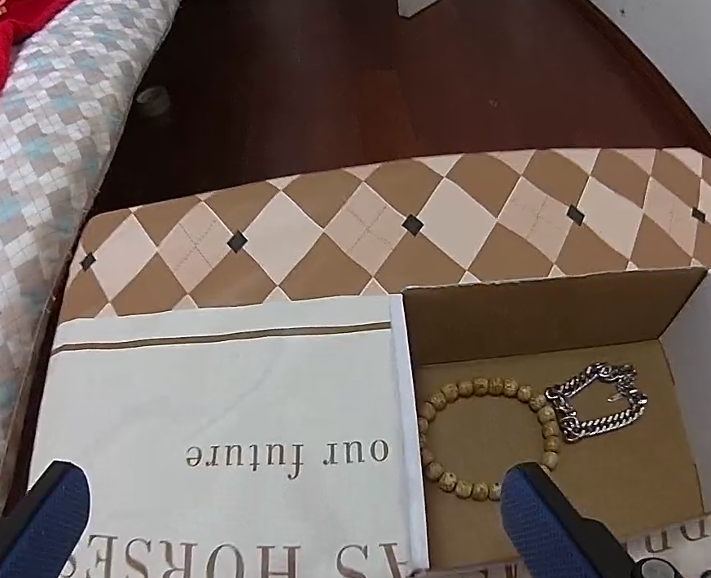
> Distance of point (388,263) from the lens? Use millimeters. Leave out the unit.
322
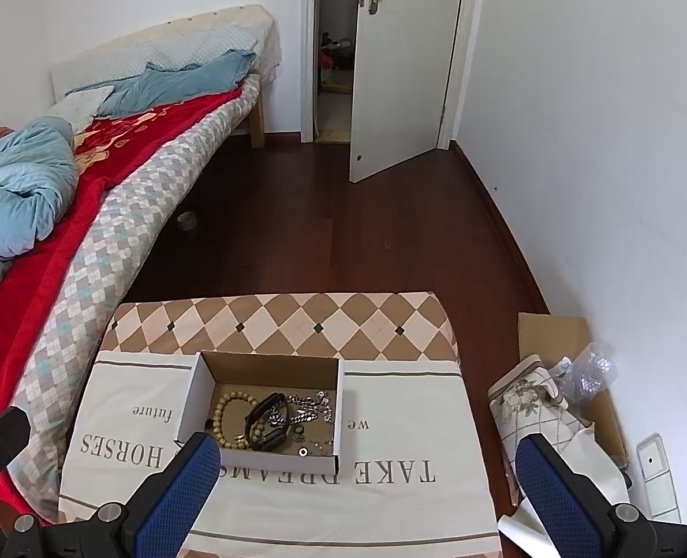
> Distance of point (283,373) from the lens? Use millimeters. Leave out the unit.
427
